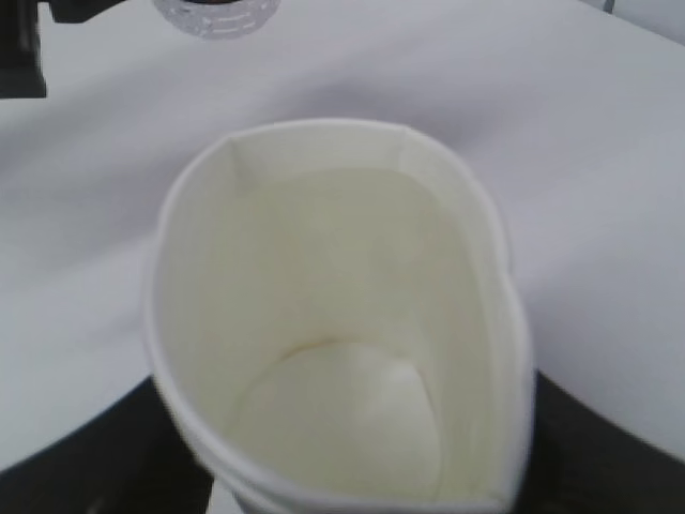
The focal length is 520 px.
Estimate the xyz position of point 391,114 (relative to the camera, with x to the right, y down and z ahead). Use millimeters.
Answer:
(30, -81, 345)

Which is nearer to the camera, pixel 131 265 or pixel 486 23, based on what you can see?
pixel 131 265

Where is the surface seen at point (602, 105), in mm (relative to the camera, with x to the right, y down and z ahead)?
(153, -79, 316)

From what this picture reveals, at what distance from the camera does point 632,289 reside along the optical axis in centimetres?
22.9

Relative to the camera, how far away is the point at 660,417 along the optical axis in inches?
7.55

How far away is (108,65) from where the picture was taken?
458 millimetres

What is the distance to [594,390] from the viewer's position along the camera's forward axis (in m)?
0.202

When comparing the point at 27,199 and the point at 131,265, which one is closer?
the point at 131,265

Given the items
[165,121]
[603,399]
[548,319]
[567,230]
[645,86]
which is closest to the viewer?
[603,399]

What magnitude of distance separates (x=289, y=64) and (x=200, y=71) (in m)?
0.074

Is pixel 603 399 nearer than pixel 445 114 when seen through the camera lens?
Yes

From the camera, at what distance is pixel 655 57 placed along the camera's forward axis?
13.37 inches

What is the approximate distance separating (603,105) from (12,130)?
42.0 centimetres

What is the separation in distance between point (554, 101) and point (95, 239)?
0.944ft

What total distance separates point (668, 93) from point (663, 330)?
0.558 ft

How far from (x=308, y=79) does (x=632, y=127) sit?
217 millimetres

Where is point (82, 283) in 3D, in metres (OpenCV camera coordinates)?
(-0.141, 0.025, 0.284)

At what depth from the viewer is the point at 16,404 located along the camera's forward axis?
239mm

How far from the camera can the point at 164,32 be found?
487mm

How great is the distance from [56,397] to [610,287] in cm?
25.1

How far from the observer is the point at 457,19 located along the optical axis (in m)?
0.415

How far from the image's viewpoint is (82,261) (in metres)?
0.296

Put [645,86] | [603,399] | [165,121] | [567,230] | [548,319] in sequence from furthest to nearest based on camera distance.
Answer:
[165,121] → [645,86] → [567,230] → [548,319] → [603,399]
